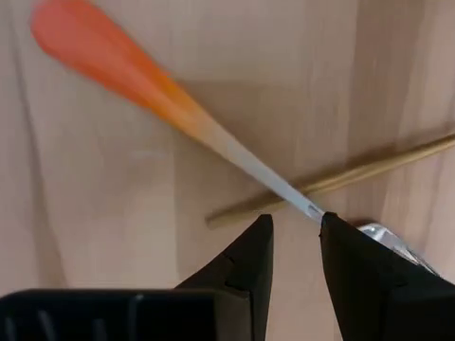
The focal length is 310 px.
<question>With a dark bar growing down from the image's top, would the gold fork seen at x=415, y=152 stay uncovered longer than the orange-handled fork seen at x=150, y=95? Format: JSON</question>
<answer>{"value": "yes"}</answer>
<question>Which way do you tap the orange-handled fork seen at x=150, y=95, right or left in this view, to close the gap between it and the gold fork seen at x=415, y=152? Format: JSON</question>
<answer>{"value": "right"}</answer>
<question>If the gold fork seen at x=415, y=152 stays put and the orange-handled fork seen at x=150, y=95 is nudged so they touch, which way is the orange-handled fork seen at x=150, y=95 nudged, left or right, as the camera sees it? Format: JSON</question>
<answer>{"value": "right"}</answer>
